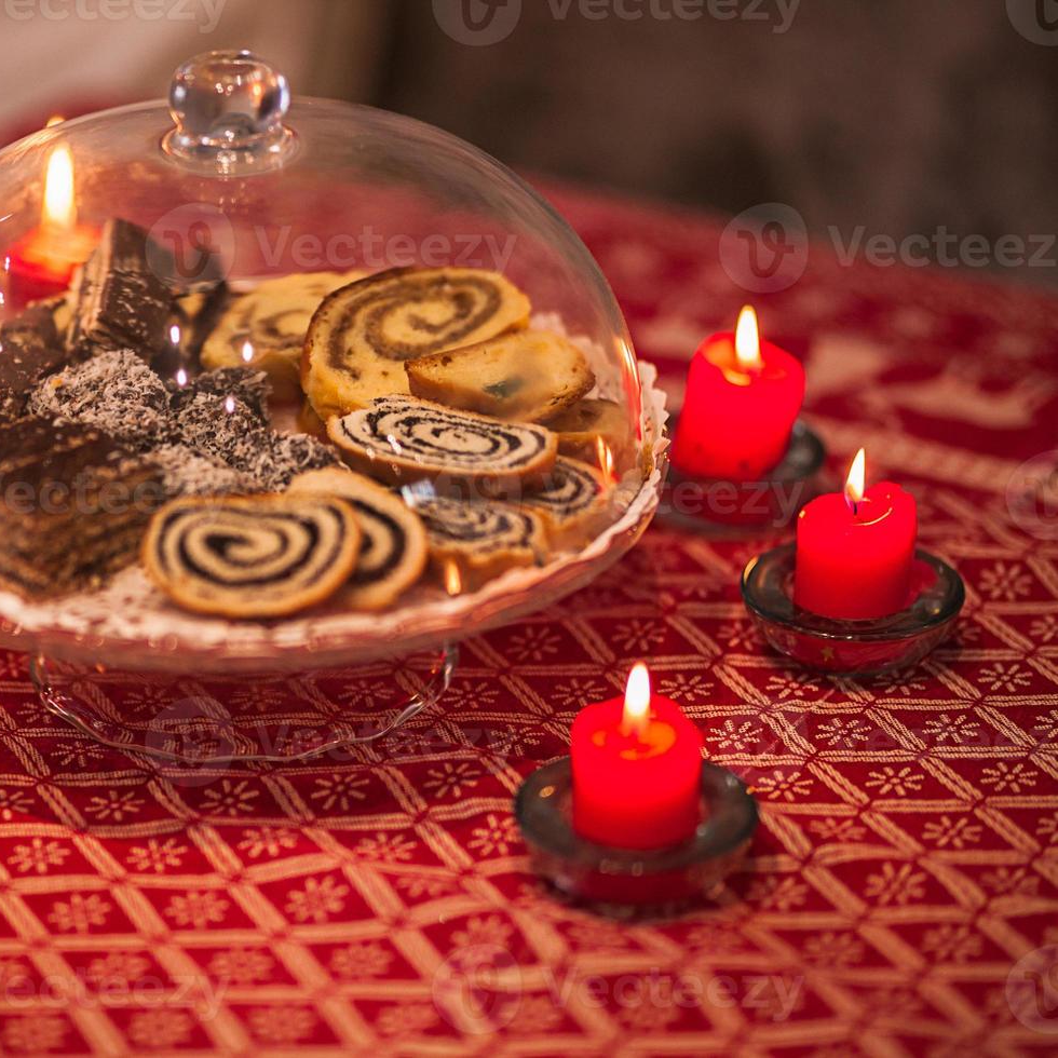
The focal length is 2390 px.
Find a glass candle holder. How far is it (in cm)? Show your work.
Pixel: (635, 865)
Opposite edges: (524, 837), (746, 845)
Apparent size = sqrt((746 - 524)^2 + (845 - 837)^2) = 222 px
Physical size: about 6.9 cm
Depth = focal length * physical size / apparent size = 2390 * 6.9 / 222 = 74.3 cm
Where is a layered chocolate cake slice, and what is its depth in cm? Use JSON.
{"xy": [41, 503], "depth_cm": 76.9}
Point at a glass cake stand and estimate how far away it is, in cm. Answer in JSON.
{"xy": [224, 662], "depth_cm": 74.7}
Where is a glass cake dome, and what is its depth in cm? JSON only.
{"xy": [233, 388], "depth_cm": 83.0}
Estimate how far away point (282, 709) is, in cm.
85.0
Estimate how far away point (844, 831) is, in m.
0.785
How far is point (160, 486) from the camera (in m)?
0.781
